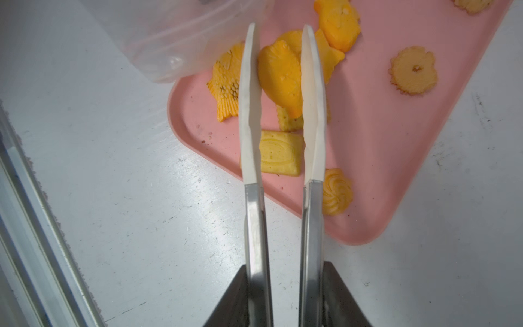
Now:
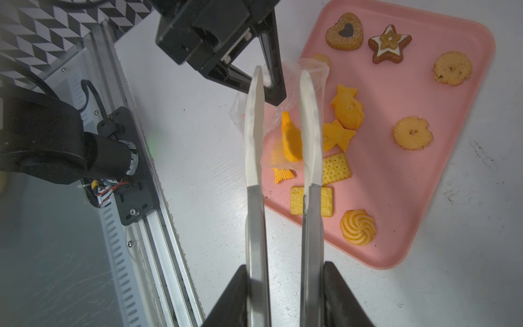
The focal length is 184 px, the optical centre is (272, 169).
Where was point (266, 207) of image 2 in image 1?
[204, 157]
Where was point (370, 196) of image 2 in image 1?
[350, 152]
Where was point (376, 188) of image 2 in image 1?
[359, 141]
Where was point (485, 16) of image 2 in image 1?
out of view
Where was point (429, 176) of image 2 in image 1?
[423, 132]
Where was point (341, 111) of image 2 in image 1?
[331, 17]
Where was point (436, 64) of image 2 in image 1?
out of view
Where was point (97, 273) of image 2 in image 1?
out of view
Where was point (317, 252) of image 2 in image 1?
moved
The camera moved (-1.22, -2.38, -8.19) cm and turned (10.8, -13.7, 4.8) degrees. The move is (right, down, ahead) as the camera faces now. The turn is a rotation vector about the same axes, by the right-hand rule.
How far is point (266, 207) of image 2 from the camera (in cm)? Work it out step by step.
In image 1: (204, 157)
Lens distortion: small
Corrected for the turn = (204, 157) rotated by (-10.8, 13.7, -4.8) degrees = (251, 195)
Disparity in x = 251 - 266 = -15 px
Pixels from centre = 251 - 272 = -21 px
Depth = (focal length · move right - pixels from centre · move ahead) / disparity = (184 · (-1.22) - (-21) · (-8.19)) / (-15) = (-224.48 - 171.99) / (-15) = -396.47 / (-15) = 26.4 cm
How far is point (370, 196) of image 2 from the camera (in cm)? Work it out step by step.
In image 1: (350, 152)
Lens distortion: small
Corrected for the turn = (350, 152) rotated by (-10.8, 13.7, -4.8) degrees = (408, 178)
Disparity in x = 408 - 370 = 38 px
Pixels from centre = 408 - 272 = 136 px
Depth = (focal length · move right - pixels from centre · move ahead) / disparity = (184 · (-1.22) - 136 · (-8.19)) / 38 = (-224.48 - (-1113.84)) / 38 = 889.36 / 38 = 23.4 cm
